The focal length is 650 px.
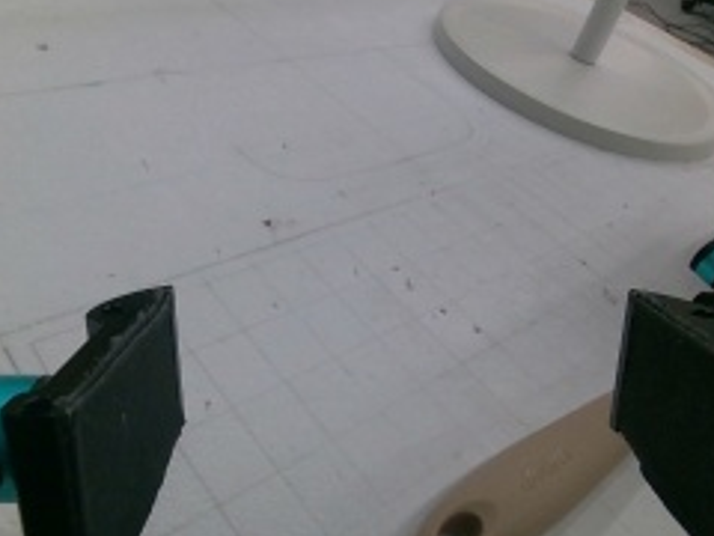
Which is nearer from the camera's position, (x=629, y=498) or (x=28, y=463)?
(x=28, y=463)

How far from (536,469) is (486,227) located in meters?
0.138

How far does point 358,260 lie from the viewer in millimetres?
252

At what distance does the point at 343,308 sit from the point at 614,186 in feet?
0.651

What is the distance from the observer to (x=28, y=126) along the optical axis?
26.1 cm

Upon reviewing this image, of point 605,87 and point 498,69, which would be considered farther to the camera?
point 605,87

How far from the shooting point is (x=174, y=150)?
27.4 cm

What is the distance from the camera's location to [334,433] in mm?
190

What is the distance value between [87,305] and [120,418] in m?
0.136

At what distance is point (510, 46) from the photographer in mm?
439

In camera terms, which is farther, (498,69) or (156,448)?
(498,69)

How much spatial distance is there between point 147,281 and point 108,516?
151 millimetres

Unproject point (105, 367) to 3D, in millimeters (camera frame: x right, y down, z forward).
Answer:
(-30, 12, 76)

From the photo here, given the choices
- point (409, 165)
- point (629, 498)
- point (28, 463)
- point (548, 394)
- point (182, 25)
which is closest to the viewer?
point (28, 463)

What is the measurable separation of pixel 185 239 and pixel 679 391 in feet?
0.603

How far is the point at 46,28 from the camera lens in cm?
32.2

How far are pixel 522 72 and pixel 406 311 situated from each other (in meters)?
0.234

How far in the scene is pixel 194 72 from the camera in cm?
32.7

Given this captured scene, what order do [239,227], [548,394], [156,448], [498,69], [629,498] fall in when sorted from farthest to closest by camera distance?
1. [498,69]
2. [239,227]
3. [548,394]
4. [629,498]
5. [156,448]

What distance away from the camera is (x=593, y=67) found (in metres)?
0.452

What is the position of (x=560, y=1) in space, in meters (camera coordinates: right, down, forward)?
(0.182, -0.239, 0.595)

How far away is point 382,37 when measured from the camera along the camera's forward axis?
42.4 centimetres

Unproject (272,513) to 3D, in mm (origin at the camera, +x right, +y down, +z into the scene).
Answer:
(-22, 64, 166)
